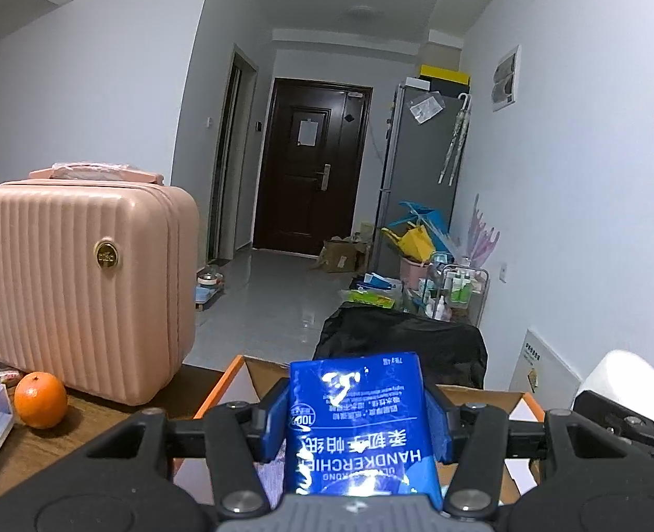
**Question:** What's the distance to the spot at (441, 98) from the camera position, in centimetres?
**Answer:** Roughly 269.4 centimetres from the viewpoint.

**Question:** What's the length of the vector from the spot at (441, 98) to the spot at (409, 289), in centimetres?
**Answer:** I get 148.6 centimetres.

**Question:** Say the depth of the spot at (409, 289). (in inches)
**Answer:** Around 102.3 inches.

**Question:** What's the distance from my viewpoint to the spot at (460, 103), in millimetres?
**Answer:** I'd estimate 2685 millimetres.

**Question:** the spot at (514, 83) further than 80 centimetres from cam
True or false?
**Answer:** True.

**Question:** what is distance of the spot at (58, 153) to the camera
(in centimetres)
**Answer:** About 248.8 centimetres from the camera.

